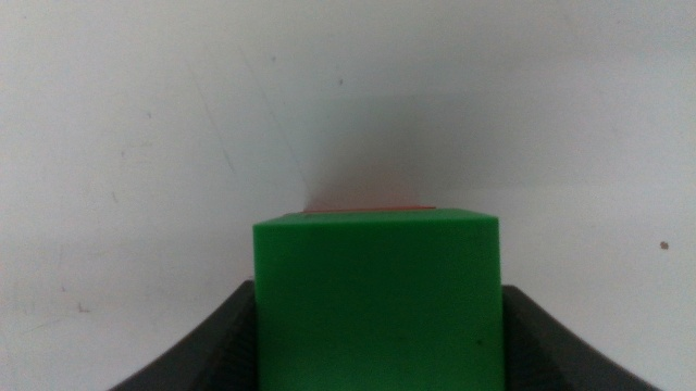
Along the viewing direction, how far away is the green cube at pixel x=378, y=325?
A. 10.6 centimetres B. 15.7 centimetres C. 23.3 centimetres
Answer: A
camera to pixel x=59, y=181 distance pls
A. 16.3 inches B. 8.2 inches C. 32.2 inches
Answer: B
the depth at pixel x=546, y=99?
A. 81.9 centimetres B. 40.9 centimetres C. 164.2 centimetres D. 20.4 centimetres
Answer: D
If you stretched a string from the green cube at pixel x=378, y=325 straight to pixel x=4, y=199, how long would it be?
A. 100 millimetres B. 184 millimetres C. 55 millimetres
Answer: B
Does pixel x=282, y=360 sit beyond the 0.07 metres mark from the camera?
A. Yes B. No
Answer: A
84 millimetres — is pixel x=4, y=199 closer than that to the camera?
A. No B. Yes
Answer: A
